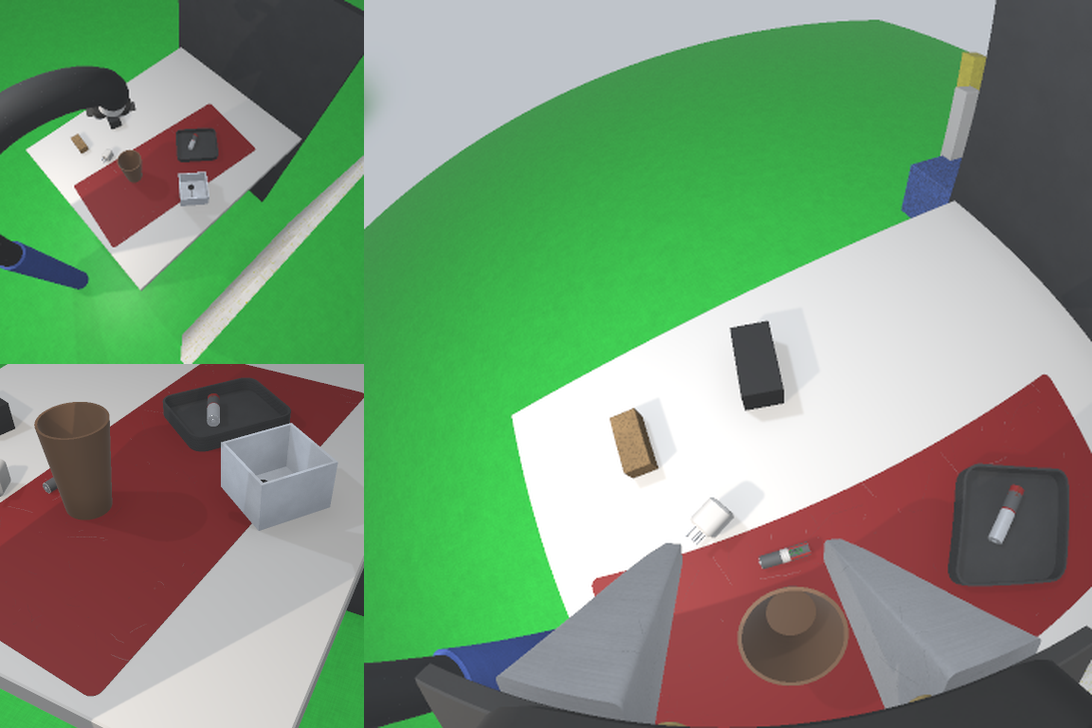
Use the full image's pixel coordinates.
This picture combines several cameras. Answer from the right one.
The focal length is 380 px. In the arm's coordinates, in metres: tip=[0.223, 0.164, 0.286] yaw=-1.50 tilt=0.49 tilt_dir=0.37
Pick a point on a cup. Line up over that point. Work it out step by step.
Cup: pixel (792, 635)
Spot straight below the gripper: (773, 548)
Error right in the picture ≈ 0.017 m
Error up in the picture ≈ -0.092 m
Picture right, in the arm's axes = (cos(yaw), sin(yaw)) = (cos(-1.50), sin(-1.50)) = (0.071, -0.997)
Picture up, in the arm's axes = (-sin(yaw), cos(yaw)) = (0.997, 0.071)
Move = error right * picture right + error up * picture up = 0.017 * (0.071, -0.997) + (-0.092) * (0.997, 0.071) = (-0.091, -0.023) m
Target = tip + move = (0.223, 0.164) + (-0.091, -0.023) = (0.132, 0.141) m
Distance to move = sqrt((-0.091)^2 + (-0.023)^2) = 0.094 m
Already lined up (within 0.02 m)? 0.094 >= 0.02, so no
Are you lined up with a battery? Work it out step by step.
Battery: pixel (784, 555)
Spot straight below the gripper: (773, 548)
Error right in the picture ≈ 0.010 m
Error up in the picture ≈ -0.008 m
Picture right, in the arm's axes = (cos(yaw), sin(yaw)) = (cos(-1.50), sin(-1.50)) = (0.071, -0.997)
Picture up, in the arm's axes = (-sin(yaw), cos(yaw)) = (0.997, 0.071)
Move = error right * picture right + error up * picture up = 0.010 * (0.071, -0.997) + (-0.008) * (0.997, 0.071) = (-0.007, -0.011) m
Target = tip + move = (0.223, 0.164) + (-0.007, -0.011) = (0.216, 0.153) m
Distance to move = sqrt((-0.007)^2 + (-0.011)^2) = 0.013 m
Lined up (within 0.02 m)? 0.013 < 0.02, so yes
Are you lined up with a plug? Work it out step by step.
Plug: pixel (710, 519)
Spot straight below the gripper: (773, 548)
Error right in the picture ≈ -0.059 m
Error up in the picture ≈ 0.029 m
Picture right, in the arm's axes = (cos(yaw), sin(yaw)) = (cos(-1.50), sin(-1.50)) = (0.071, -0.997)
Picture up, in the arm's axes = (-sin(yaw), cos(yaw)) = (0.997, 0.071)
Move = error right * picture right + error up * picture up = -0.059 * (0.071, -0.997) + 0.029 * (0.997, 0.071) = (0.025, 0.061) m
Target = tip + move = (0.223, 0.164) + (0.025, 0.061) = (0.248, 0.225) m
Distance to move = sqrt(0.025^2 + 0.061^2) = 0.066 m
Lined up (within 0.02 m)? 0.066 >= 0.02, so no
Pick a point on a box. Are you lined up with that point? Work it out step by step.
Box: pixel (632, 443)
Spot straight below the gripper: (773, 548)
Error right in the picture ≈ -0.147 m
Error up in the picture ≈ 0.111 m
Picture right, in the arm's axes = (cos(yaw), sin(yaw)) = (cos(-1.50), sin(-1.50)) = (0.071, -0.997)
Picture up, in the arm's axes = (-sin(yaw), cos(yaw)) = (0.997, 0.071)
Move = error right * picture right + error up * picture up = -0.147 * (0.071, -0.997) + 0.111 * (0.997, 0.071) = (0.100, 0.154) m
Target = tip + move = (0.223, 0.164) + (0.100, 0.154) = (0.323, 0.318) m
Distance to move = sqrt(0.100^2 + 0.154^2) = 0.184 m
Lined up (within 0.02 m)? 0.184 >= 0.02, so no
